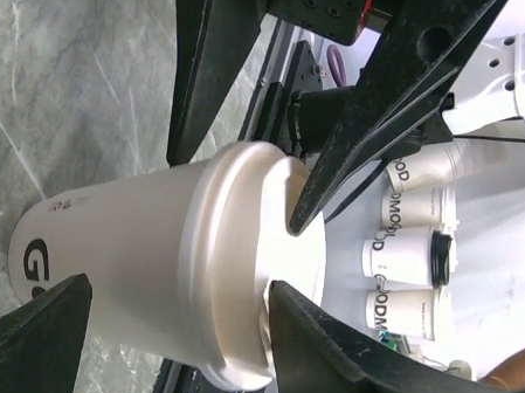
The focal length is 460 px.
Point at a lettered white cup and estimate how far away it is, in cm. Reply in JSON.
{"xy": [405, 312], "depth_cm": 71.8}
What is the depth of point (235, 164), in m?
0.14
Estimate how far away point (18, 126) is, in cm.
20.9
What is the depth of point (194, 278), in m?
0.13
